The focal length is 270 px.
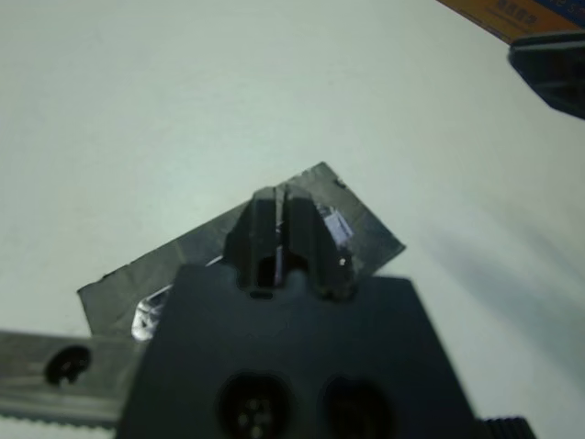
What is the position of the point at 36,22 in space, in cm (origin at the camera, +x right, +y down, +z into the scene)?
(-20.0, -15.4, 19.3)

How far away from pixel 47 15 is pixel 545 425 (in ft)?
1.363

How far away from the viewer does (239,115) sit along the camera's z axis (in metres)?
0.198

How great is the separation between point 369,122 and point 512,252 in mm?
143

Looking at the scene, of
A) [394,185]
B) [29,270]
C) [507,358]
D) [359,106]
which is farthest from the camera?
[359,106]

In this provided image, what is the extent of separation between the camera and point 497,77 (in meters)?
0.383

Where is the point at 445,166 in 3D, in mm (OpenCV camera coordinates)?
(127, -44, 231)

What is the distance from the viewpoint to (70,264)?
0.111 metres

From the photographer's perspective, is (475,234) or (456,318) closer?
(456,318)

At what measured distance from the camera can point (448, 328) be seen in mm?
139

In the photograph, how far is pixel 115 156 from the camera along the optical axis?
0.148 metres

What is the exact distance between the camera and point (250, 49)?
0.823 ft

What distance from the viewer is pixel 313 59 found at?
0.893 ft

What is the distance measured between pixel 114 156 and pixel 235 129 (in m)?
0.078

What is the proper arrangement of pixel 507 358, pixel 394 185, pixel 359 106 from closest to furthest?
pixel 507 358, pixel 394 185, pixel 359 106

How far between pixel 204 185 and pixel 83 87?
11.0cm

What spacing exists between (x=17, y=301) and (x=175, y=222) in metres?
0.069

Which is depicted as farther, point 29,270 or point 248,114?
point 248,114

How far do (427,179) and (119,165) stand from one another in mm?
211

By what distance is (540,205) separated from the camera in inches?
9.09

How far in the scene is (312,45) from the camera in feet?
0.944

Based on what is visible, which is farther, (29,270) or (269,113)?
(269,113)

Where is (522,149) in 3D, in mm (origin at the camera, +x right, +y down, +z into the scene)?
(232, -71, 282)
